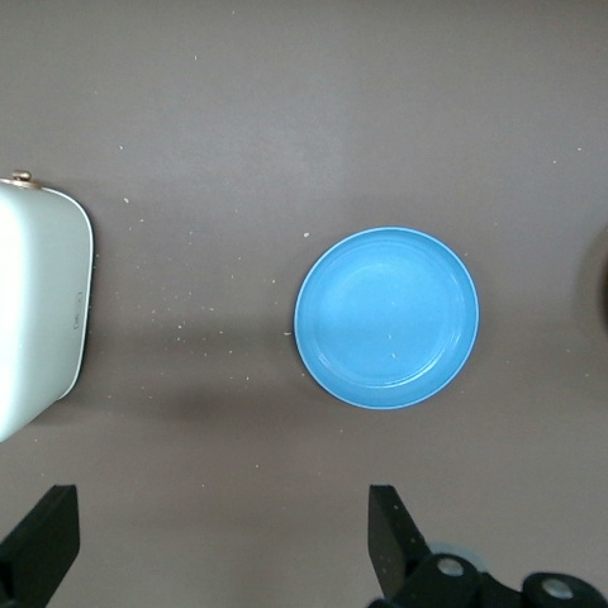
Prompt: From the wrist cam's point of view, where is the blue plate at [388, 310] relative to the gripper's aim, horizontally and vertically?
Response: right by 0.155 m / up by 0.028 m

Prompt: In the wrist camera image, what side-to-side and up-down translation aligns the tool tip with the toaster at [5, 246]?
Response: left by 0.182 m / up by 0.092 m

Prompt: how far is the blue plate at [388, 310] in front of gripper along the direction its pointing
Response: about 0.380 m

